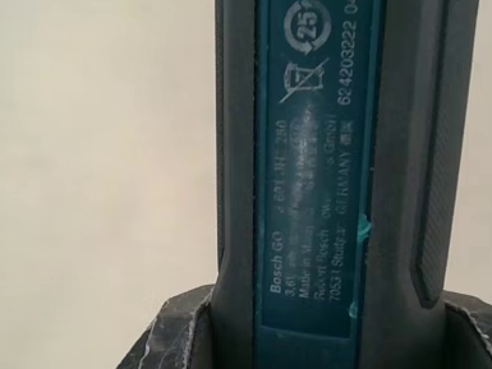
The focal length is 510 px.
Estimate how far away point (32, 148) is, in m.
0.148
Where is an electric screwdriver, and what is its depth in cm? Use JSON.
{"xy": [345, 36], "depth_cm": 6.0}
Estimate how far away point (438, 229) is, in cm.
6.9
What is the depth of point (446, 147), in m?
0.066
